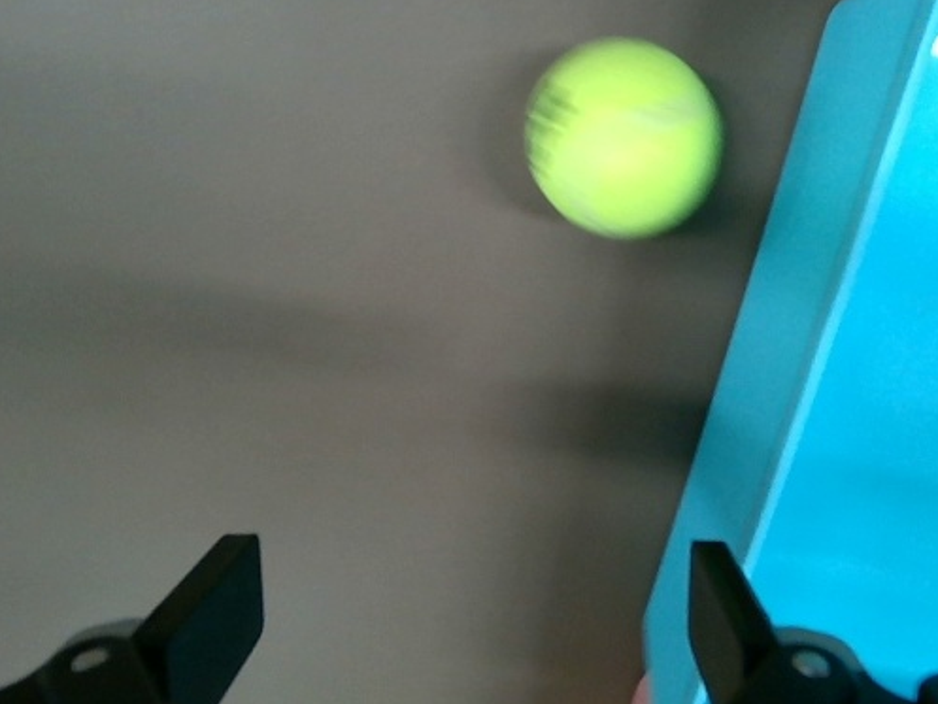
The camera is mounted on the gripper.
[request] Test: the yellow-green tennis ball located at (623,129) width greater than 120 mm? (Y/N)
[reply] N
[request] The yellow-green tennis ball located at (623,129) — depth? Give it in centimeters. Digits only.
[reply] 22.4
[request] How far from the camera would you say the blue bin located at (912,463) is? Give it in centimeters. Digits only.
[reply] 32.7
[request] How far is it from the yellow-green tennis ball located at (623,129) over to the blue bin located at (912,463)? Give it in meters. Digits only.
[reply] 0.218
